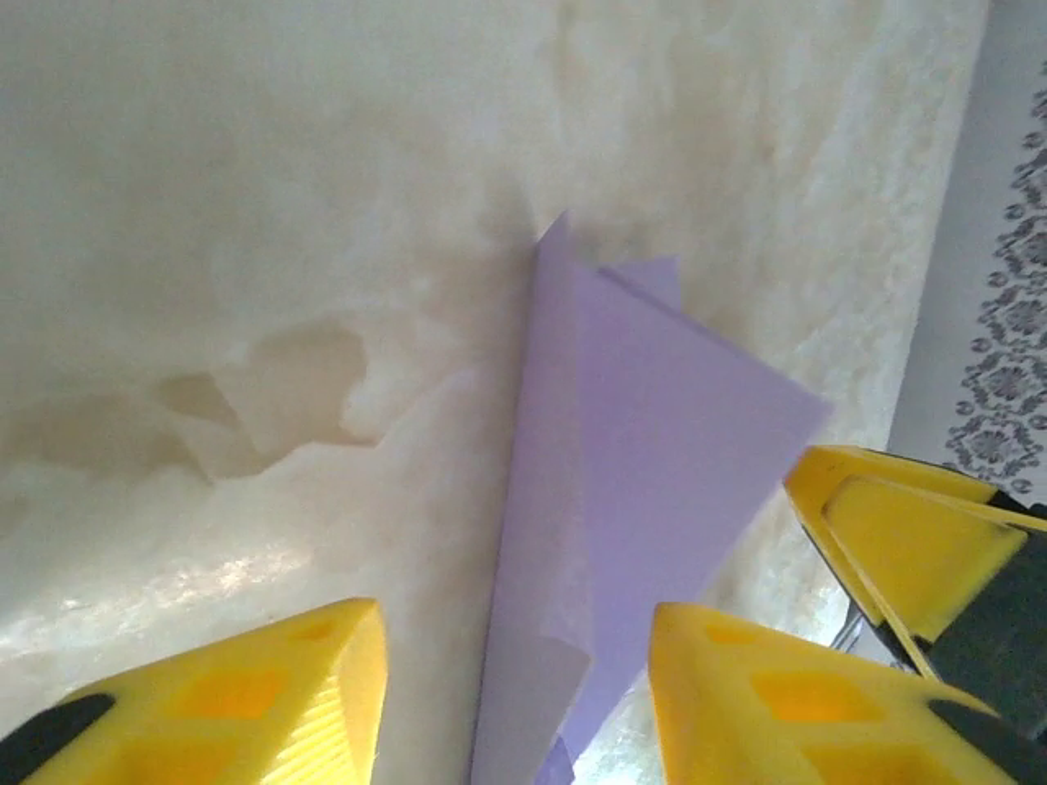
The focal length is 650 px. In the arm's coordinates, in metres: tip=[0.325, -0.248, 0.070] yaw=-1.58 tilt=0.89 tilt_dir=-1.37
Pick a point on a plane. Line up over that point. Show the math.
Plane: pixel (638, 491)
Spot straight below the gripper: (303, 518)
Offset right in the image ≈ 0.069 m
Offset up in the image ≈ -0.007 m, ignoring height (the point only appears above the landing spot because of the viewpoint)
Image right, in the arm's axes = (cos(yaw), sin(yaw)) = (cos(-1.58), sin(-1.58)) = (-0.009, -1.000)
Image up, in the arm's axes = (-sin(yaw), cos(yaw)) = (1.000, -0.009)
Move = offset right × image right + offset up × image up = 0.069 × (-0.009, -1.000) + (-0.007) × (1.000, -0.009) = (-0.008, -0.069) m
Goal = tip + move = (0.325, -0.248) + (-0.008, -0.069) = (0.317, -0.317) m
Length of the move = √((-0.008)² + (-0.069)²) = 0.069 m
Already lined up (within 0.02 m)? 0.069 ≥ 0.02, so no
